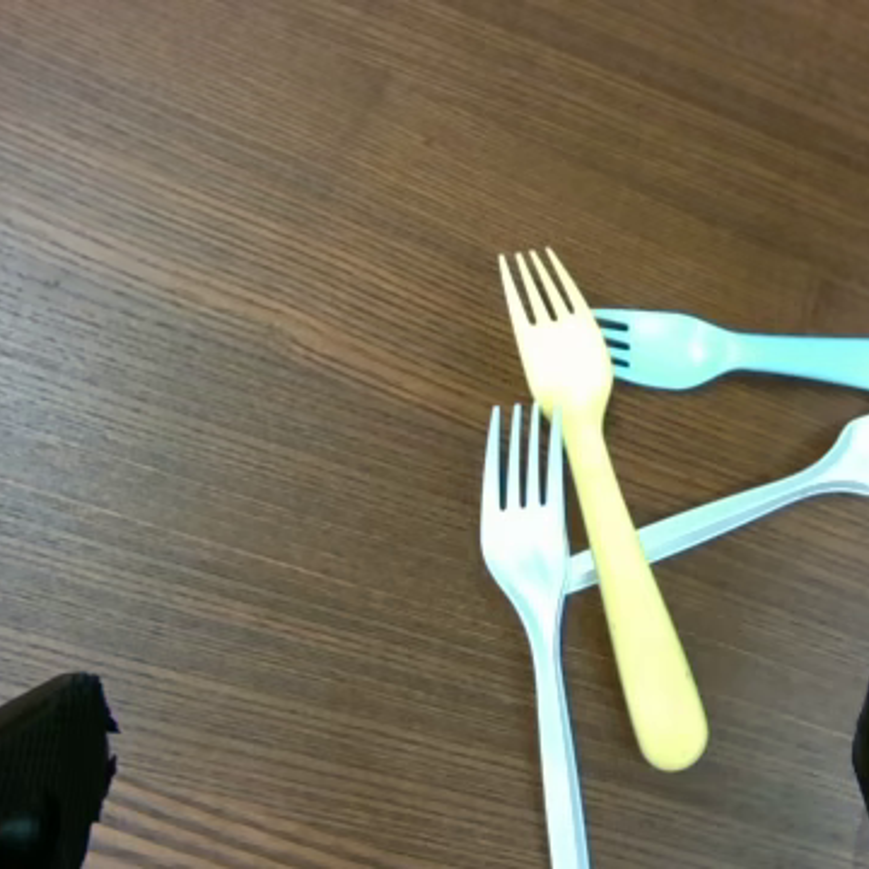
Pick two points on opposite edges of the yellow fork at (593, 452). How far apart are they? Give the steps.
True size ≈ 16.1 cm
Edge pixels: (532, 252), (689, 764)
Size in the image = √((689 - 532)² + (764 - 252)²) = 536 px
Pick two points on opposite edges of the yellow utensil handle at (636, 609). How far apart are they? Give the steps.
True size ≈ 10.5 cm
Edge pixels: (584, 423), (682, 769)
Size in the image = √((682 - 584)² + (769 - 423)²) = 360 px
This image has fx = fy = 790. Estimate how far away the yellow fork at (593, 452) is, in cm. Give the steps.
Depth = focal length × true size / size in the image = 790 × 16.1 / 536 = 23.7 cm
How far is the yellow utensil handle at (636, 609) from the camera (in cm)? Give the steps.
Depth = focal length × true size / size in the image = 790 × 10.5 / 360 = 23.0 cm
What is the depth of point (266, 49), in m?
0.248
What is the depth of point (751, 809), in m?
0.238
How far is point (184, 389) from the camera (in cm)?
22.3
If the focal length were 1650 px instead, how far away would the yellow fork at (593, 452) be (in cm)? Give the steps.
Depth = focal length × true size / size in the image = 1650 × 16.1 / 536 = 49.6 cm
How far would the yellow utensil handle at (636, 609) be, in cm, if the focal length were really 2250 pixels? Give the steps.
Depth = focal length × true size / size in the image = 2250 × 10.5 / 360 = 65.6 cm
